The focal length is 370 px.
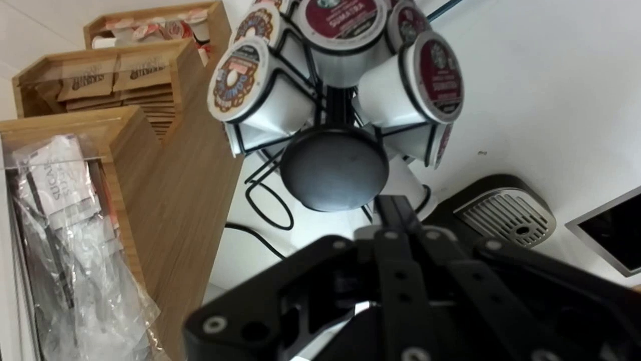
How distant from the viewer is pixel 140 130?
0.274m

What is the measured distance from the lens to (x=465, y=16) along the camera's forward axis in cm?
48.2

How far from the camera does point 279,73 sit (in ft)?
0.654

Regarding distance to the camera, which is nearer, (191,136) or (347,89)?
(347,89)

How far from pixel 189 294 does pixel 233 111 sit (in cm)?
19.8

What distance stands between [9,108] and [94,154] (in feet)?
1.248

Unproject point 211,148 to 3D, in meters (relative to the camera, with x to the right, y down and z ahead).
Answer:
(-0.121, -0.037, 0.397)

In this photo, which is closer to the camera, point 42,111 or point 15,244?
point 15,244

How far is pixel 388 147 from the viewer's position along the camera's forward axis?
249 mm

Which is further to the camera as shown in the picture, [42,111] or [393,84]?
[42,111]

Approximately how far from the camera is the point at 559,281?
102 mm

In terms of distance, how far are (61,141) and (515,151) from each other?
0.631 metres

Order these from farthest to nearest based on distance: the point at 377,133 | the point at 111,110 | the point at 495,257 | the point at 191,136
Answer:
the point at 191,136 → the point at 111,110 → the point at 377,133 → the point at 495,257

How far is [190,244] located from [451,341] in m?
0.295

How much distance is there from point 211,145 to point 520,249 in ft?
1.122

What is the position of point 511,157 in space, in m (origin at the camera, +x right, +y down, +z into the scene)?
(0.326, -0.043, 0.636)

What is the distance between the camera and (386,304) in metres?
0.086

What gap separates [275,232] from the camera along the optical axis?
788 millimetres

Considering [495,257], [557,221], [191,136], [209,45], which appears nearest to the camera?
[495,257]

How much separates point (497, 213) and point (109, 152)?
650 millimetres

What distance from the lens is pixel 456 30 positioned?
495 mm

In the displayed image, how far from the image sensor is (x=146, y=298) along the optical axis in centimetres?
26.6

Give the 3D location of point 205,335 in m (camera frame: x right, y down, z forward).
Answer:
(-0.026, 0.034, 0.081)
